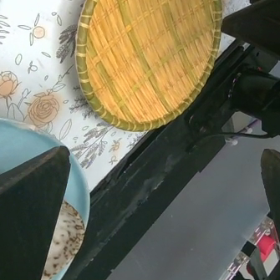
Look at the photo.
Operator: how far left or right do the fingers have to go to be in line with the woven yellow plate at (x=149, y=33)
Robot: 0.017 m to the left
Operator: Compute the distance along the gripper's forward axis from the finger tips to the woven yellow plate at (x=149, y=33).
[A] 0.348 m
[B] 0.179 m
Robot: [B]
